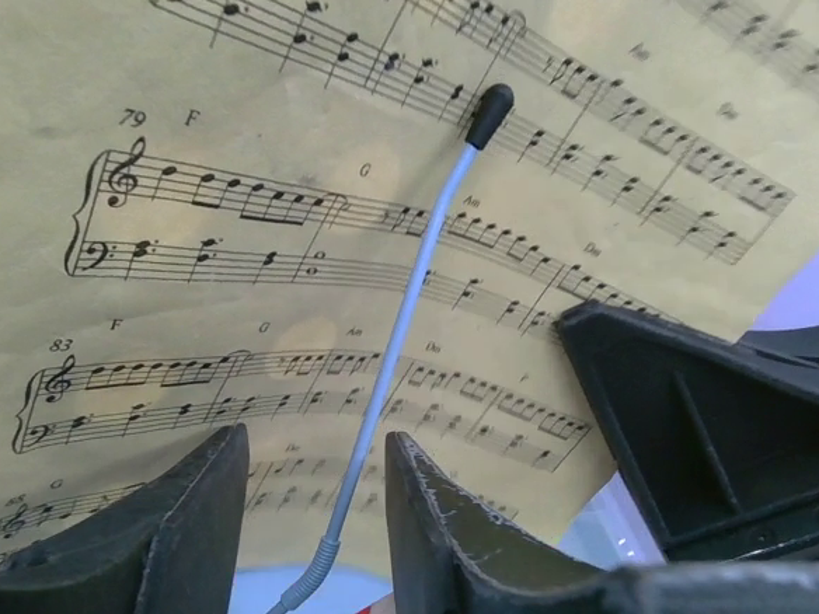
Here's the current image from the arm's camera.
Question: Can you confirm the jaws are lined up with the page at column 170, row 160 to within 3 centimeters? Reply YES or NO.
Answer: NO

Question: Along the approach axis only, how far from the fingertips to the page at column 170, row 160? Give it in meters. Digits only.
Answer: 0.009

